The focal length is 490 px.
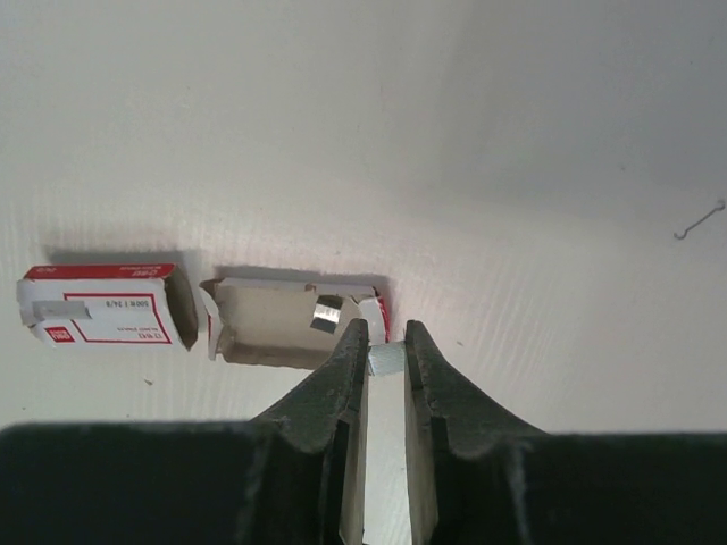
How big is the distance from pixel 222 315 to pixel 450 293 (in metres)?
0.10

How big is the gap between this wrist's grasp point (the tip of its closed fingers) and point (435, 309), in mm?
62

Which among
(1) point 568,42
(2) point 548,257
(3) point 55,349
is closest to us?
(1) point 568,42

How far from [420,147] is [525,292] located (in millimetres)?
73

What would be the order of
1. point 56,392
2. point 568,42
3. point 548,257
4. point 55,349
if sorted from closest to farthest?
point 568,42
point 548,257
point 55,349
point 56,392

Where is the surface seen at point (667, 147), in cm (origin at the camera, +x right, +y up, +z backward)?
(10.8, 4.5, -16.6)

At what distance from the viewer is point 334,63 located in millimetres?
175

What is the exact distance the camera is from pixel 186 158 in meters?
0.20

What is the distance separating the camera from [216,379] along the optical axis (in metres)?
0.24

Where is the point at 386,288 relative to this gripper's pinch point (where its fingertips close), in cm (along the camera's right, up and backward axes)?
(0.2, 1.0, -5.7)

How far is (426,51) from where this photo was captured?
16.8 cm

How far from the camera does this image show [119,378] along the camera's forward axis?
249mm

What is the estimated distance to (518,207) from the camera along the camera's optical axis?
18.4cm

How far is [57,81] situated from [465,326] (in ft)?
0.62

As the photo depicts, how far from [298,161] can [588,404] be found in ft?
0.54

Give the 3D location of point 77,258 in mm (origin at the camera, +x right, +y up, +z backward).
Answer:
(-127, 6, -225)

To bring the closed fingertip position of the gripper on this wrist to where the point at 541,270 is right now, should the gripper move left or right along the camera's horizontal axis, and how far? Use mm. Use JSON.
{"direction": "right", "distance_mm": 64}

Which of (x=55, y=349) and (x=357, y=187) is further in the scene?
(x=55, y=349)

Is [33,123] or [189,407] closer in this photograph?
[33,123]

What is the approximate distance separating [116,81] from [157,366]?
0.13 m

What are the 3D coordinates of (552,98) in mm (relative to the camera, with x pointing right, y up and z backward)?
(66, 61, -167)

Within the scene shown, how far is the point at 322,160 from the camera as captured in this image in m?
0.19

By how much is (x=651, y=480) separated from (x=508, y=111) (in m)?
0.16

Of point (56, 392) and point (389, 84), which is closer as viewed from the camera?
point (389, 84)

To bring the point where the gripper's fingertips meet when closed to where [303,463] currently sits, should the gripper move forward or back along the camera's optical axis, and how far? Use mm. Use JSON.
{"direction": "back", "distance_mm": 107}

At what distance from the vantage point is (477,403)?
83 millimetres

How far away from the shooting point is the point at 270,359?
0.22m
